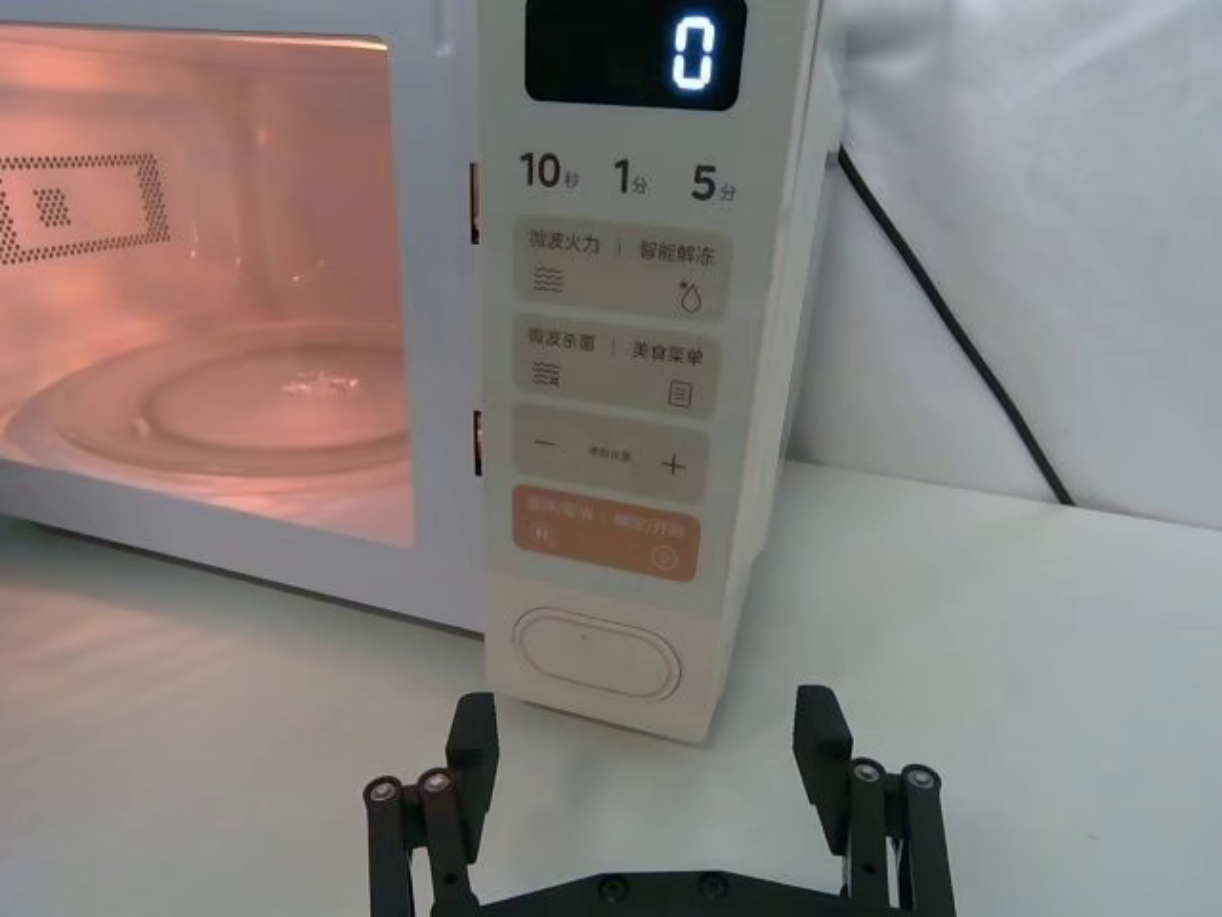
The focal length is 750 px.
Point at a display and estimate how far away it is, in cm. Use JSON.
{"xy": [634, 50], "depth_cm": 17.6}
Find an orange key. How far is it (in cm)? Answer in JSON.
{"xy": [606, 541], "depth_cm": 23.1}
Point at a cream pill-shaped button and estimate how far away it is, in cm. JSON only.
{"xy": [596, 660], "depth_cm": 25.2}
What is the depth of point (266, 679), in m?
0.292
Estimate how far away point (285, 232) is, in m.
0.551
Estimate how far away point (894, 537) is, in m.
0.428
